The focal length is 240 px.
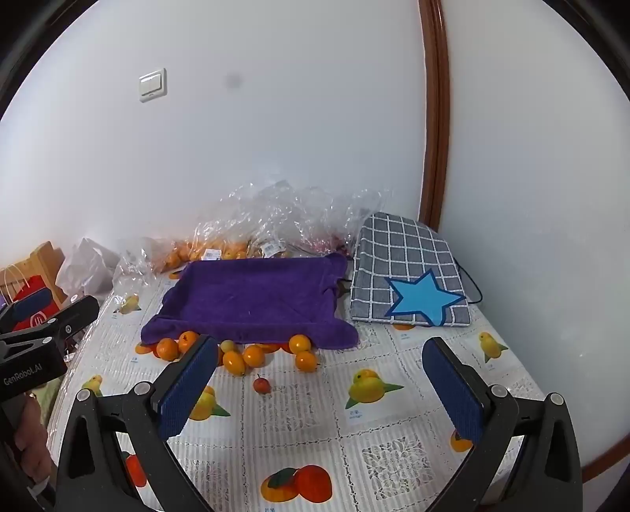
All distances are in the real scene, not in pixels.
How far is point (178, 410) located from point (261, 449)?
0.247m

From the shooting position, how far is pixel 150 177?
0.548 metres

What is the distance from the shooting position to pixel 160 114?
1.508 ft

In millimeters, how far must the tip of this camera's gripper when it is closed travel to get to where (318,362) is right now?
256

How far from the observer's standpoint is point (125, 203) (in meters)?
0.566

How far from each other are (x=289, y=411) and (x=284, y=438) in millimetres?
41

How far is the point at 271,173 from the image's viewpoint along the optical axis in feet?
2.042

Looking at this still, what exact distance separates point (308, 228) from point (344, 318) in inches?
10.25

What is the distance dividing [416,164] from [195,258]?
71.0cm

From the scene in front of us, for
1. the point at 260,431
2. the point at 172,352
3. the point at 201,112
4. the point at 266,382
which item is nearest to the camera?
the point at 260,431

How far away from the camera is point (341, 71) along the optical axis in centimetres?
49.2

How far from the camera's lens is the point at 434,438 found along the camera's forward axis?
23.4 centimetres

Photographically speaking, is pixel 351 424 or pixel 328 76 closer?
pixel 351 424

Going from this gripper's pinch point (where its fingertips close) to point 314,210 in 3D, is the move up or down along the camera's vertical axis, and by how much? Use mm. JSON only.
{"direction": "up", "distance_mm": 169}

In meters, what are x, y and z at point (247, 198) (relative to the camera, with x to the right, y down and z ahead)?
(-0.196, -0.187, 0.616)

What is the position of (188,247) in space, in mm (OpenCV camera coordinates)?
(-369, -56, 613)

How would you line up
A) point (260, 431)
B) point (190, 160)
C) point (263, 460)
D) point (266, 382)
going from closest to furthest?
point (263, 460) → point (260, 431) → point (266, 382) → point (190, 160)

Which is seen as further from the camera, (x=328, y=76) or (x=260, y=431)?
(x=328, y=76)

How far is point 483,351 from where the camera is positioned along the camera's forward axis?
0.336m

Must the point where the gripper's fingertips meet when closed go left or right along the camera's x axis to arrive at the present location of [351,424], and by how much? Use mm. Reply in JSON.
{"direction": "right", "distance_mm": 41}

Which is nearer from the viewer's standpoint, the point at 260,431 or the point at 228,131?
the point at 260,431

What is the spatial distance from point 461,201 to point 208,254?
71.2 cm

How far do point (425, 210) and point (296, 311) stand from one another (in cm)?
54.4

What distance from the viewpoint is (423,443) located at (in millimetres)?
231

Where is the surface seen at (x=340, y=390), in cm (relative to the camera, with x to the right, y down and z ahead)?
(3.0, 17.6, 31.6)

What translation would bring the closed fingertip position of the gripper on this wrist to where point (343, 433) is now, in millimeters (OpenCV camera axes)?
(30, 175, 128)

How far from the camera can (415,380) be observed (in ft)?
1.043
